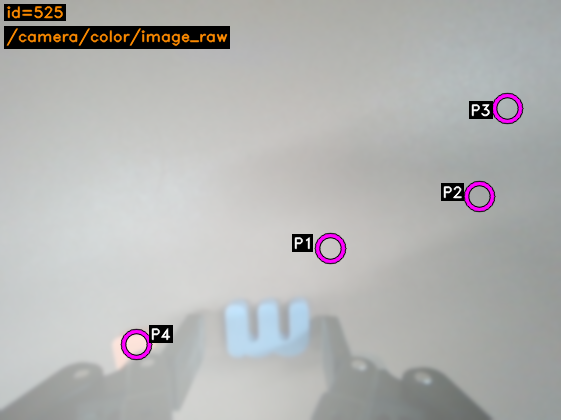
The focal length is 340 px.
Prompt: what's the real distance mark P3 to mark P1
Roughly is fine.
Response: 4 in

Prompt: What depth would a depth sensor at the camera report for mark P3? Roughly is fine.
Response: 6 in

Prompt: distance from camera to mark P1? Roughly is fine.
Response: 6 in

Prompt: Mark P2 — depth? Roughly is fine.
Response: 6 in

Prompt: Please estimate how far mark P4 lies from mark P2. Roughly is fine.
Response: 7 in

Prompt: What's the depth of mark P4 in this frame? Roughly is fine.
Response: 6 in

